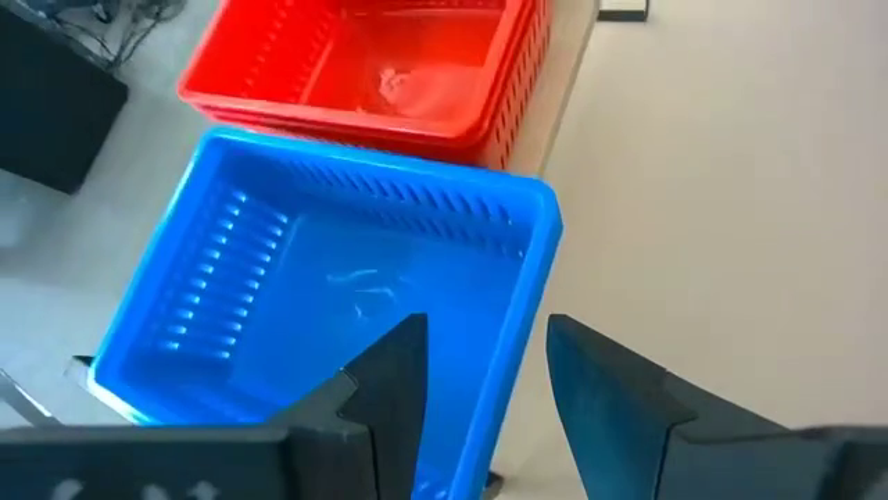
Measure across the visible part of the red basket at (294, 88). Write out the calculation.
Physical size ≈ 16.3 cm
Edges: (205, 38), (531, 86)
Apparent size = √((531 − 205)² + (86 − 38)²) = 330 px
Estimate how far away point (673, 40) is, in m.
0.362
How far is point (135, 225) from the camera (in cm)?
201.1
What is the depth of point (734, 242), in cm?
30.3
